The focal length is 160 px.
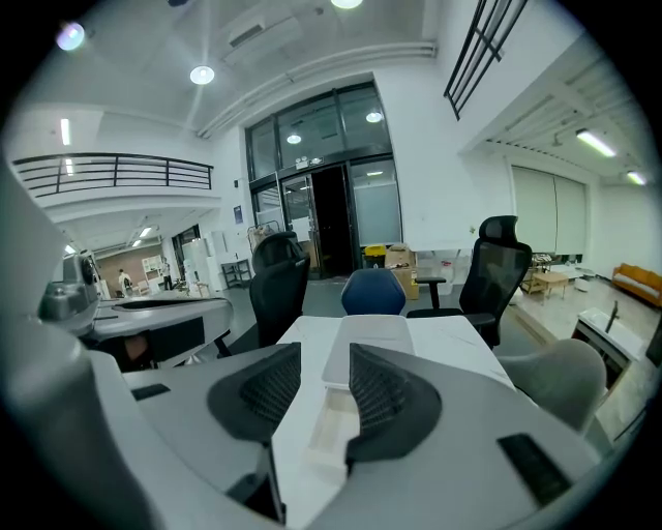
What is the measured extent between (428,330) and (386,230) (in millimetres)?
2824

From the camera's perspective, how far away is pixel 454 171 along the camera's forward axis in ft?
6.74

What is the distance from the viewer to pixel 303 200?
328.7cm

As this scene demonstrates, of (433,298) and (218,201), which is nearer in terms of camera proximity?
(433,298)

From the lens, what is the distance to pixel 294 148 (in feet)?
10.12

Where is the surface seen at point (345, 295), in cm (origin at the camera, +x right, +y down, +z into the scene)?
(12.0, 18.7, 104.0)

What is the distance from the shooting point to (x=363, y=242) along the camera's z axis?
3183 mm

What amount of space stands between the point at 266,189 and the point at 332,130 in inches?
81.84

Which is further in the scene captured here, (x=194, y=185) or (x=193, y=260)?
(x=193, y=260)

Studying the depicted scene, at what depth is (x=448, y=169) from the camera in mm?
2085

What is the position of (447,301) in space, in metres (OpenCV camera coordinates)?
(1.703, 0.484, 1.896)

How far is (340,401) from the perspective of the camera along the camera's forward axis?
0.26 metres

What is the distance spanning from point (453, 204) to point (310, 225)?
285.9 cm

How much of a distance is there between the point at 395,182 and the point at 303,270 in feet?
9.33

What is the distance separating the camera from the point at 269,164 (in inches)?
131.87

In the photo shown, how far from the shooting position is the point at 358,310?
3.329 ft

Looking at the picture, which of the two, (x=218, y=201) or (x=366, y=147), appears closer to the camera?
(x=366, y=147)
